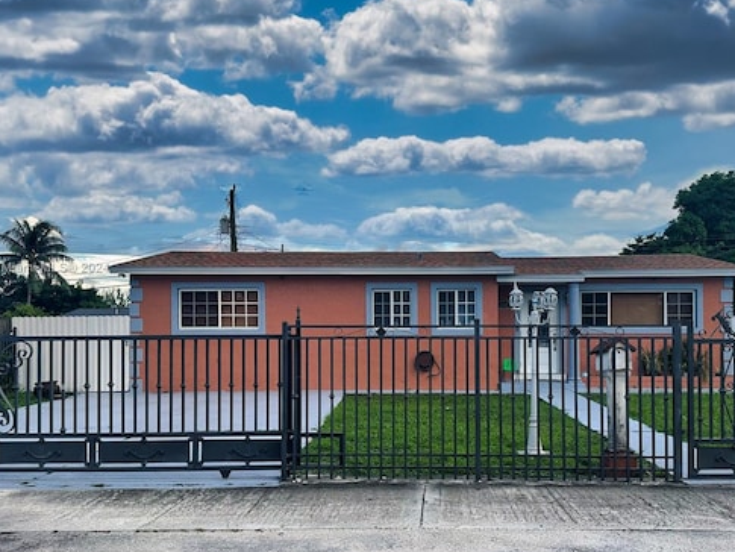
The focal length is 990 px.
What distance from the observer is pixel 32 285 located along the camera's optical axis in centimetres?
4711

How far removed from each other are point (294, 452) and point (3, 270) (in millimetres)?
42360

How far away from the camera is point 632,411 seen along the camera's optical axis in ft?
54.2

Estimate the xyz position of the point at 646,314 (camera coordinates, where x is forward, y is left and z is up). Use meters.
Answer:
(22.81, -6.45, -0.89)

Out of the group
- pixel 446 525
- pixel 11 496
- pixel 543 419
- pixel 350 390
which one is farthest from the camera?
pixel 350 390

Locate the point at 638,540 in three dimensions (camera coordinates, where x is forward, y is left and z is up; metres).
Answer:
(6.95, -1.91, -1.86)

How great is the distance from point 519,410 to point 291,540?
1011 cm

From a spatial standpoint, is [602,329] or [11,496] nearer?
[11,496]

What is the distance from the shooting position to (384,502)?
819 cm

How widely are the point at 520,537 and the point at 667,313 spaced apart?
55.0 ft

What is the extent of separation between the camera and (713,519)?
24.7 feet

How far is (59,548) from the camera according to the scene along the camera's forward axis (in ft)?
23.3

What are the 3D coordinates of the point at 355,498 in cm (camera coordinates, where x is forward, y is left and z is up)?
(837, 10, -186)

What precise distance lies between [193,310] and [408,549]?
52.8 feet

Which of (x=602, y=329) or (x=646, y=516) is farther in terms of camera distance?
(x=602, y=329)

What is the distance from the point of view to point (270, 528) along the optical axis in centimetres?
748

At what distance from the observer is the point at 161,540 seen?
722 cm

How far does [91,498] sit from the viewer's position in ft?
28.5

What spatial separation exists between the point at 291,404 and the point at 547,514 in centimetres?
265

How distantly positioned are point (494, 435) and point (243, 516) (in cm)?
563

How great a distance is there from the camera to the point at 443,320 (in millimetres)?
22246

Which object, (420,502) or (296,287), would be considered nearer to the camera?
(420,502)

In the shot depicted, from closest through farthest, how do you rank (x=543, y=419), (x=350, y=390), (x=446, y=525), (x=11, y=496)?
(x=446, y=525)
(x=11, y=496)
(x=543, y=419)
(x=350, y=390)
